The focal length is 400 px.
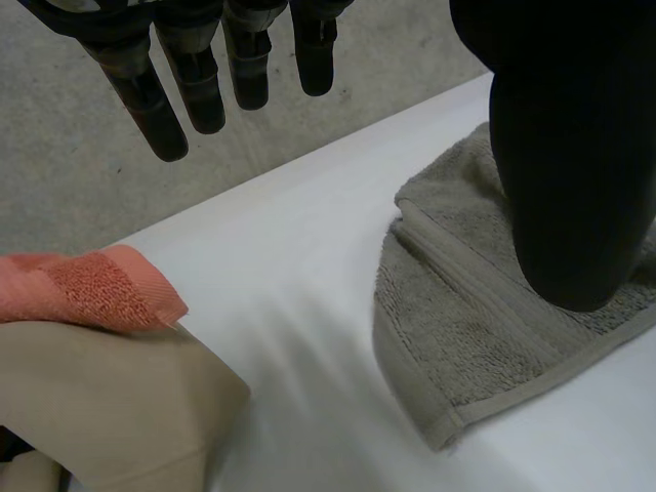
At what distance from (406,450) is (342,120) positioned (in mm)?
631

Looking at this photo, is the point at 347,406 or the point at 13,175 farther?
the point at 13,175

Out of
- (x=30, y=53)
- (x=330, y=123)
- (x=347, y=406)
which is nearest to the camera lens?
(x=347, y=406)

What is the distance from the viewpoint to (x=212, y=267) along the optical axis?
47.7cm

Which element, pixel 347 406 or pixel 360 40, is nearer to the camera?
pixel 347 406

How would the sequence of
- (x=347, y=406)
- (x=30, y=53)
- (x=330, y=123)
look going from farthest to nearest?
(x=330, y=123) → (x=30, y=53) → (x=347, y=406)

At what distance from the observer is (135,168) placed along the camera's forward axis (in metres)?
0.63

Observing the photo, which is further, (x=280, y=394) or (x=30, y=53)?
(x=30, y=53)

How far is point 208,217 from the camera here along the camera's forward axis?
23.80 inches

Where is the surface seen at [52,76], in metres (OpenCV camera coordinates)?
(-0.380, -0.238, 0.548)

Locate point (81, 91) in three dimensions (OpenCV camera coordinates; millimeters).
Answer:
(-352, -225, 567)

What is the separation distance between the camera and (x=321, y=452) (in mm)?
246

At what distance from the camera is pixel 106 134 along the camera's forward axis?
1.959 ft

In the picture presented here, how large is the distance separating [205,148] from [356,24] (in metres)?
0.35

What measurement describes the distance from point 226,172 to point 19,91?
0.973ft

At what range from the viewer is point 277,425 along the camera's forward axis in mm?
269

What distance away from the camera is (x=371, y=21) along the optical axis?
0.72 meters

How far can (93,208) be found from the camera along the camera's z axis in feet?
2.04

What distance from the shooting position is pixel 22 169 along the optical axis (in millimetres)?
567

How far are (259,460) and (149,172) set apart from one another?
525mm

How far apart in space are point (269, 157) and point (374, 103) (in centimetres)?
23.4

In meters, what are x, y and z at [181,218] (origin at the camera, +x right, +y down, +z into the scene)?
(-0.234, -0.049, 0.639)

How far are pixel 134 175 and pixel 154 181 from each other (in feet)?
0.10
